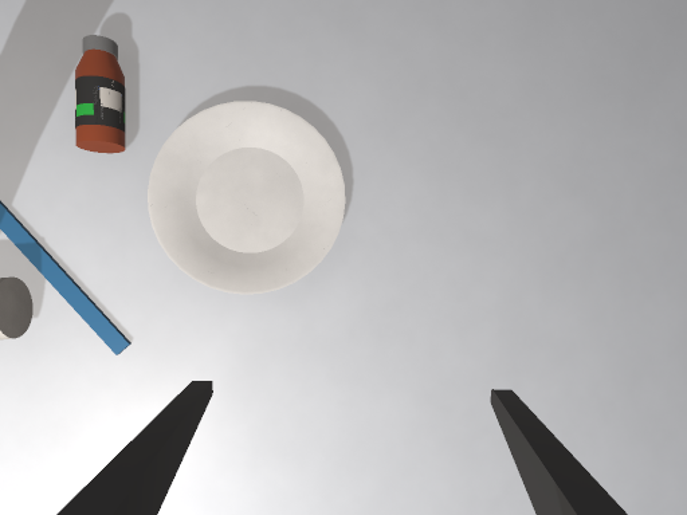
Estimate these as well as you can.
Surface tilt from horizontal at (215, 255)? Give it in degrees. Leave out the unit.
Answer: 24
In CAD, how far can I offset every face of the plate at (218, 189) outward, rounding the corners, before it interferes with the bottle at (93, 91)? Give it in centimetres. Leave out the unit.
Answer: 3
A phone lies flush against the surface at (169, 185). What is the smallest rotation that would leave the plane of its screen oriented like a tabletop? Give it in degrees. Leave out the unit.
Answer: 27
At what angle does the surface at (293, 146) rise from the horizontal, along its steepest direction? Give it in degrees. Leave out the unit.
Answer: 25
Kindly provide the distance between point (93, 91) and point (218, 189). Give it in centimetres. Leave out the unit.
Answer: 14
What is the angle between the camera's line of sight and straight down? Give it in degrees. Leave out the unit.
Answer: 5
